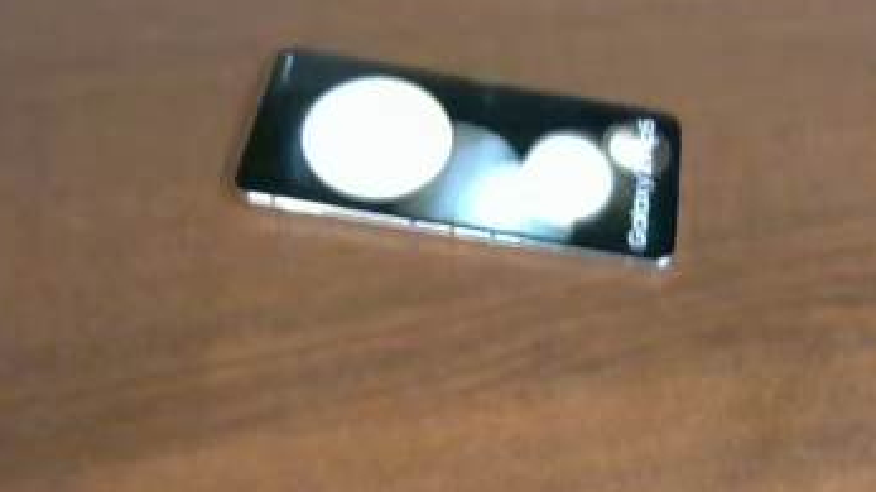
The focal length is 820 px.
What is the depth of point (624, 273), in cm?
31.0
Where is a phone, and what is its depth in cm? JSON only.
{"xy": [407, 147], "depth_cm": 31.6}
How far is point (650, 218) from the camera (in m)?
0.314
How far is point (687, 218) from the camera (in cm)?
32.3
